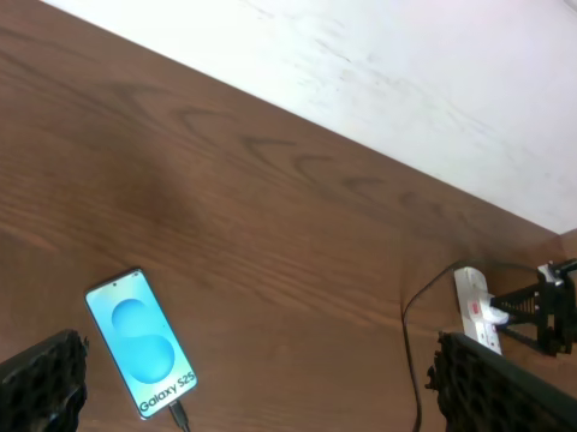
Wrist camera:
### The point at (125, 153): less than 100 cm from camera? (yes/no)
Yes.

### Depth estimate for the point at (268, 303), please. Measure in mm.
520 mm or so.

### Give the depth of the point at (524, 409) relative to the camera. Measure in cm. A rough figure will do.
7 cm.

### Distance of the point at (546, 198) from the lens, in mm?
917 mm or so.

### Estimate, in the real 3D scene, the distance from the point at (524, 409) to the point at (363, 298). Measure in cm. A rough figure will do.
approx 56 cm

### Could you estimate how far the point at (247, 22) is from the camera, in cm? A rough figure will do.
Approximately 55 cm.

